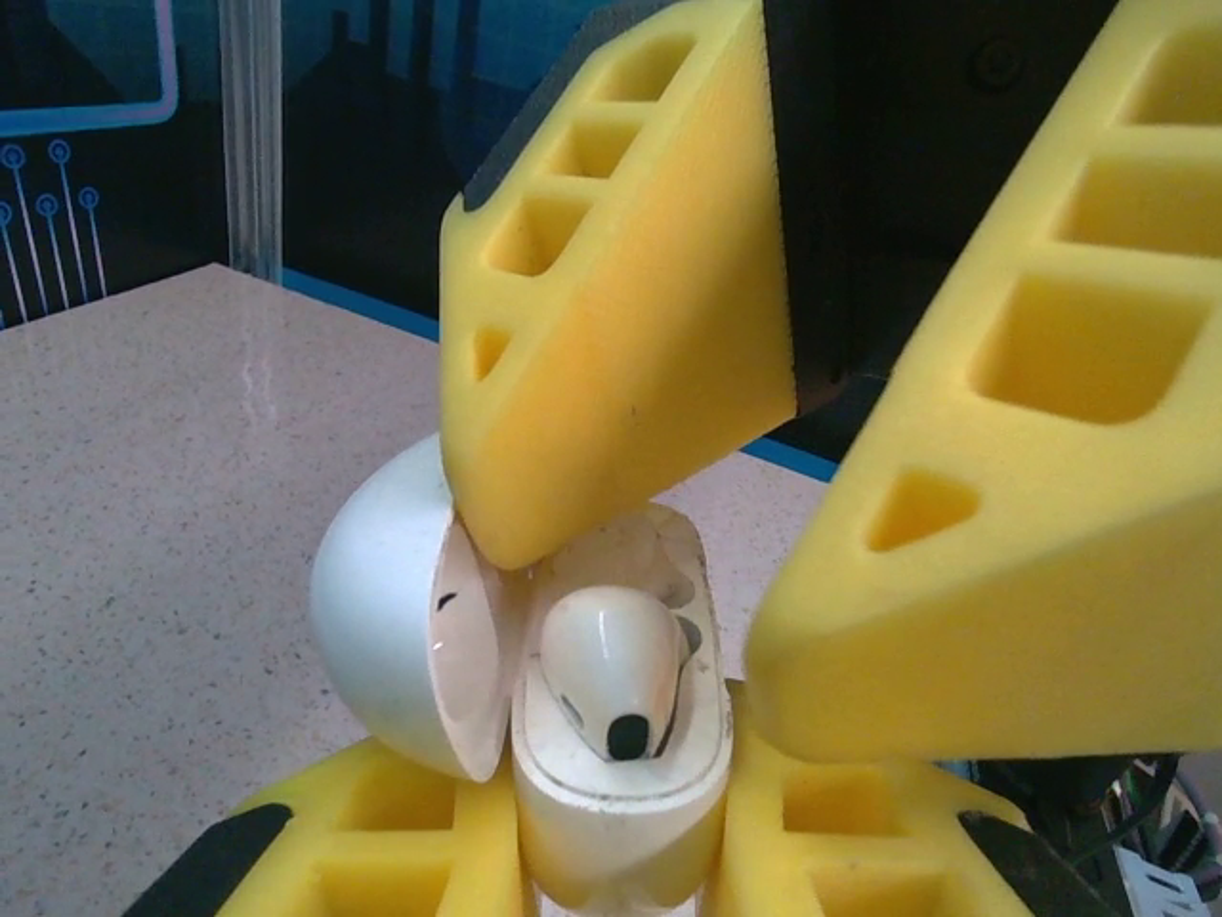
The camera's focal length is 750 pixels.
<question>Would the lid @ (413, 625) mostly fit inside a crop of the image's left half?
(A) no
(B) yes</question>
<answer>(B) yes</answer>
<question>For the lid to be deleted by the crop, which half of the frame should be trimmed off, left or right?
(A) right
(B) left</question>
<answer>(B) left</answer>
